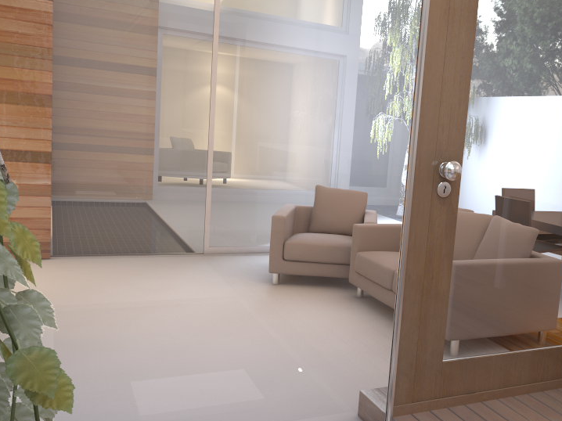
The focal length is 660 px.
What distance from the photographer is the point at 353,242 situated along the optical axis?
2.40 meters

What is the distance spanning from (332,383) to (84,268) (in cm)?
90

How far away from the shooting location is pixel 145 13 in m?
2.13

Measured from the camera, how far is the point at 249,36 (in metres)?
2.21

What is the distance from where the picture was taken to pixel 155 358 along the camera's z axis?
2.27 meters

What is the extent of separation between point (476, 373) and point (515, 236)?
0.60m

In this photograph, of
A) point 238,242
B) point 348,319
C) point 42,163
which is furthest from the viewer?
point 348,319

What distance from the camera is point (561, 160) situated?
2.61 meters

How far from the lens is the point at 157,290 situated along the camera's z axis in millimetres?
2242

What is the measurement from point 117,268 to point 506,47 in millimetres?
1557

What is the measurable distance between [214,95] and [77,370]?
35.7 inches

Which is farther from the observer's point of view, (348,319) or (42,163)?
(348,319)

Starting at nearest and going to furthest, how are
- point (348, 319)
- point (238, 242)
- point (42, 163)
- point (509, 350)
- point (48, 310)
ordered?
point (48, 310)
point (42, 163)
point (238, 242)
point (348, 319)
point (509, 350)

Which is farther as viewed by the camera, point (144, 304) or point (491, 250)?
point (491, 250)

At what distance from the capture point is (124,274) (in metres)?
2.21

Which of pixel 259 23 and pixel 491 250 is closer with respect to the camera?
pixel 259 23

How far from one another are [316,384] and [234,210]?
70 centimetres

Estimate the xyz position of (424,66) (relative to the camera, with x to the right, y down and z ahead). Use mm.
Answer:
(497, -525, 2369)

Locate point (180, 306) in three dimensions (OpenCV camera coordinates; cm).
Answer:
(-29, 30, 227)

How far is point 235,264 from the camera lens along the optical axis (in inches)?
90.3

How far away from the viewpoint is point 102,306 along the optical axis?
221 centimetres

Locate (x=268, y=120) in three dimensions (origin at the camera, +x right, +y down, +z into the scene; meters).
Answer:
(-0.04, -0.29, 2.26)

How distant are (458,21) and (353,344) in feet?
4.10
